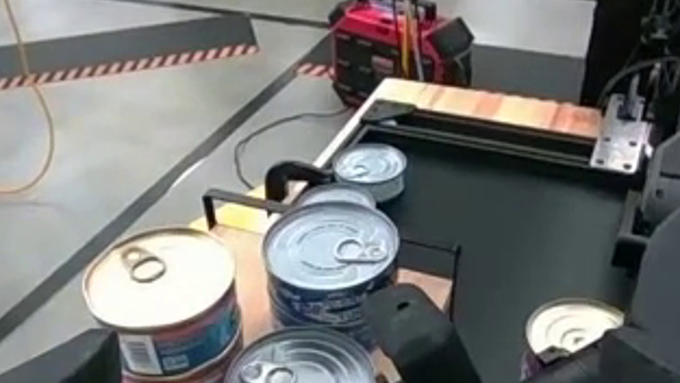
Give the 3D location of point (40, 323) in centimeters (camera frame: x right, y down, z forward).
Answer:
(-84.6, 37.0, 191.7)

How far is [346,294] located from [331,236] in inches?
1.95

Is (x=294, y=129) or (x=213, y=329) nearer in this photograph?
(x=213, y=329)

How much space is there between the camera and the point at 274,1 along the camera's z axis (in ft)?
12.21

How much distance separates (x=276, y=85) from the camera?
9.716ft

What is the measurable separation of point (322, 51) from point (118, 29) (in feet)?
3.66

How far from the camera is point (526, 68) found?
2674 mm

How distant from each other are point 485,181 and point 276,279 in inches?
19.05

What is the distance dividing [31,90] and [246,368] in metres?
3.04

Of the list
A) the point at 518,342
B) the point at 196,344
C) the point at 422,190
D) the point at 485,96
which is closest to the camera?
the point at 196,344

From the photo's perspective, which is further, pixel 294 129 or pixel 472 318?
pixel 294 129

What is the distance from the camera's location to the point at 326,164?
865mm

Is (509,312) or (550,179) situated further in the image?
(550,179)

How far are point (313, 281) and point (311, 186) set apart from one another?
1.403 ft

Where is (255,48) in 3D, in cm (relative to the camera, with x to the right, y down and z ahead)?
(-39.4, -65.1, 326.8)

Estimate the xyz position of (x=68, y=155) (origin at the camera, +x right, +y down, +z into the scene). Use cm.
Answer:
(-103.2, -13.5, 262.6)

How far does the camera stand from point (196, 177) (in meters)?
2.46

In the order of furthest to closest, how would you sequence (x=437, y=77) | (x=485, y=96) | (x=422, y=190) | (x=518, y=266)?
(x=437, y=77) > (x=485, y=96) > (x=422, y=190) > (x=518, y=266)

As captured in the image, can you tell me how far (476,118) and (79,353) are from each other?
890 mm

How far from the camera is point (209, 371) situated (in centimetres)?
38.9

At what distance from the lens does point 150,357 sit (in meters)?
0.37

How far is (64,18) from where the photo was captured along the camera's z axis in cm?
370.6

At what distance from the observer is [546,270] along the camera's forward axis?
72.0 centimetres
